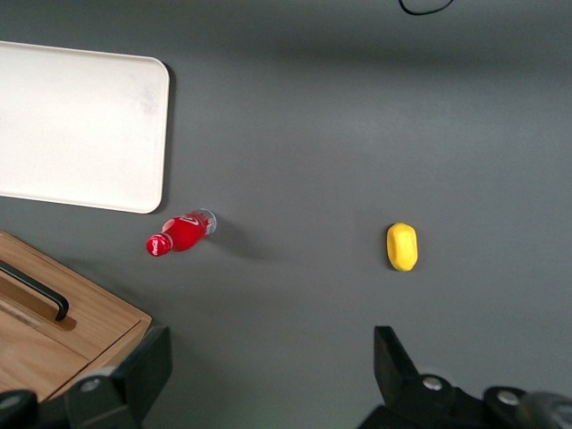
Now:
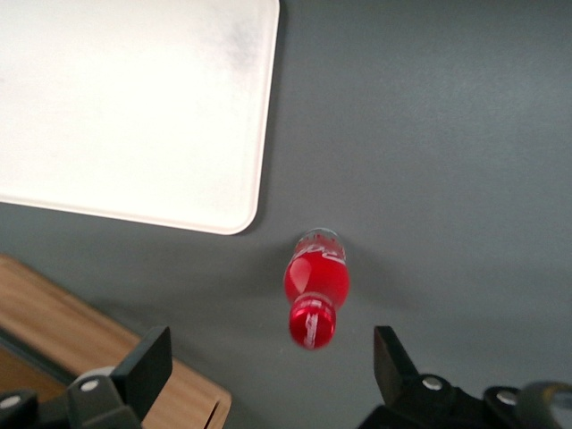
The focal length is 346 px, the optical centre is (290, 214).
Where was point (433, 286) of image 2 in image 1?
[271, 243]
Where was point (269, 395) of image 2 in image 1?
[175, 316]
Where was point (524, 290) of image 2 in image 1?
[325, 245]
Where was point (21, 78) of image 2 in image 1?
[12, 117]
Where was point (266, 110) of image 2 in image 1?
[165, 137]
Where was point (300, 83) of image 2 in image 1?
[185, 121]
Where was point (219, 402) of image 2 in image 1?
[142, 319]
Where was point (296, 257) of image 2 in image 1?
[169, 221]
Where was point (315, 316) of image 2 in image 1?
[156, 241]
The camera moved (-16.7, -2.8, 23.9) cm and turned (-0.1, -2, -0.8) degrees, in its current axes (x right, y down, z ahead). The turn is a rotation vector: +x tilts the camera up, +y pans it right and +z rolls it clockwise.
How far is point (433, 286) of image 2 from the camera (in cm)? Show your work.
Match in image 1: (271, 243)
Lens distortion: small
Without the rotation = (271, 243) rotated by (0.1, 2, 0.8) degrees = (283, 242)
Shift in x = 283 - 433 = -150 px
Pixels from centre = 283 - 290 = -7 px
Depth = (focal length * move right - pixels from centre * move ahead) / shift = (346 * (-16.7) - (-7) * 23.9) / (-150) = (-5778.2 - (-167.3)) / (-150) = -5610.9 / (-150) = 37.4 cm
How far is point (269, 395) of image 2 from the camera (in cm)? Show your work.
Match in image 1: (175, 316)
Lens distortion: small
Without the rotation = (175, 316) rotated by (0.1, 2, 0.8) degrees = (187, 313)
Shift in x = 187 - 269 = -82 px
Pixels from centre = 187 - 290 = -103 px
Depth = (focal length * move right - pixels from centre * move ahead) / shift = (346 * (-16.7) - (-103) * 23.9) / (-82) = (-5778.2 - (-2461.7)) / (-82) = -3316.5 / (-82) = 40.4 cm
